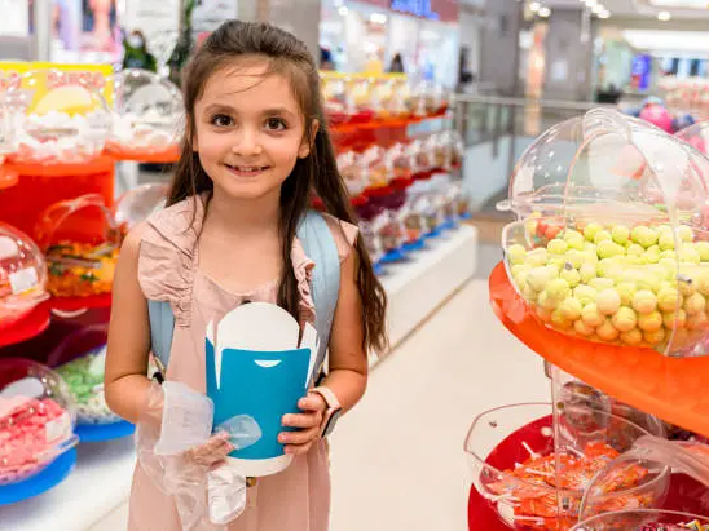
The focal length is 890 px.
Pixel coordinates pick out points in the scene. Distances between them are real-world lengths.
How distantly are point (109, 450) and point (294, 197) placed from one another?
2.02m

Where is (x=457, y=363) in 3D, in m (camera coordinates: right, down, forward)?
(0.61, 0.59, 5.28)

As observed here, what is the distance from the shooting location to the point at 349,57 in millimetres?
6594

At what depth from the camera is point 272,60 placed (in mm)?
1636

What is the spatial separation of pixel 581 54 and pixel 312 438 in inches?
353

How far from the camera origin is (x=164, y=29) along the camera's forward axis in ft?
15.3

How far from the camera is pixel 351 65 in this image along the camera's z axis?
667 centimetres

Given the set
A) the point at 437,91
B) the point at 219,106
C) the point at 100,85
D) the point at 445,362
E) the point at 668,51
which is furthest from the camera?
the point at 668,51

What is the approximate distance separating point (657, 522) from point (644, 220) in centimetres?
54

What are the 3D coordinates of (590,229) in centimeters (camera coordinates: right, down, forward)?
(43, -7, 161)

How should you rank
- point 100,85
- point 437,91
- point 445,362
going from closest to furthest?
point 100,85, point 445,362, point 437,91

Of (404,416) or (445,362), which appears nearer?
(404,416)

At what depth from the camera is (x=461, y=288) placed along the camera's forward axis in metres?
7.20

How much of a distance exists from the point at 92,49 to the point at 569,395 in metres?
4.39

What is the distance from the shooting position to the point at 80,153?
3.12 m

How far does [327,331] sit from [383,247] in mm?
4201

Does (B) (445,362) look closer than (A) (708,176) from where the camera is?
No

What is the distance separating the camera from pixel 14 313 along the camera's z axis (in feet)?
9.12

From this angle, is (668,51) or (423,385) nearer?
(423,385)

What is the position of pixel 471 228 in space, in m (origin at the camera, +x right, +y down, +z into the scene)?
(1.00, -0.32, 7.59)

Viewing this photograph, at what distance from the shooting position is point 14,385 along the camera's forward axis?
2.91 metres

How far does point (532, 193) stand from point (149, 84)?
2109 millimetres

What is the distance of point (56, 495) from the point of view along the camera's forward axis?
3.07m
